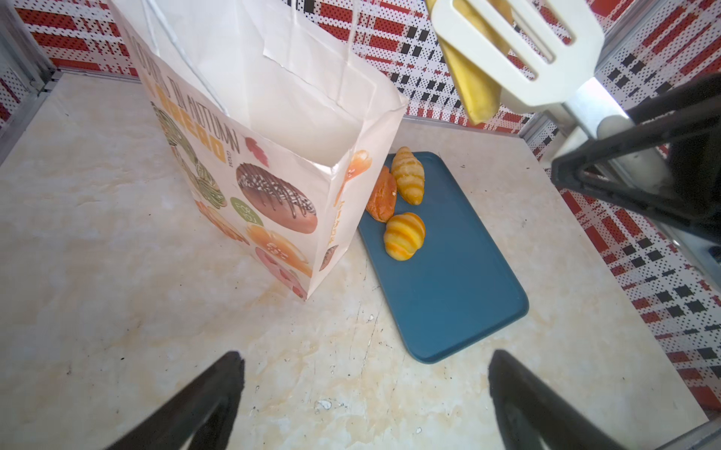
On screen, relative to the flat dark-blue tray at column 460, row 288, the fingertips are lower.
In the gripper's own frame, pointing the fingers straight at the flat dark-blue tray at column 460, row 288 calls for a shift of 0.17 meters right and 0.21 meters down.
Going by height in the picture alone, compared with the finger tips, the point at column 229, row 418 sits lower.
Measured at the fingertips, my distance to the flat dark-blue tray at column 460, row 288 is 0.40 meters.
